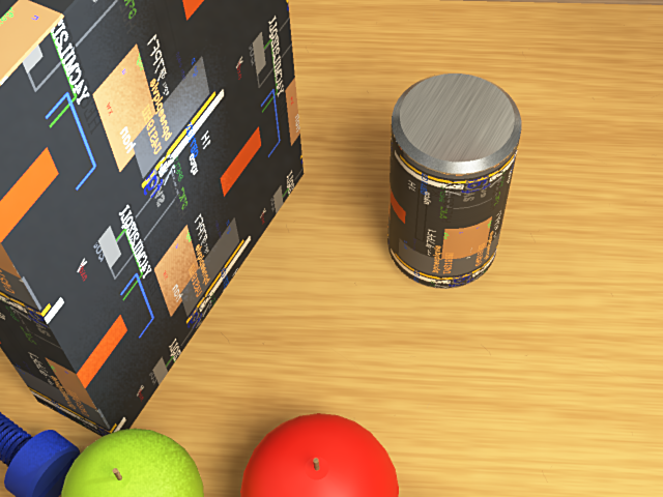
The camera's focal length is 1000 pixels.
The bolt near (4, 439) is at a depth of 52.1 centimeters.
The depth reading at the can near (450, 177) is 49.5 centimeters.
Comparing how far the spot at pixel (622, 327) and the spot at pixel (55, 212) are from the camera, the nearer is the spot at pixel (55, 212).
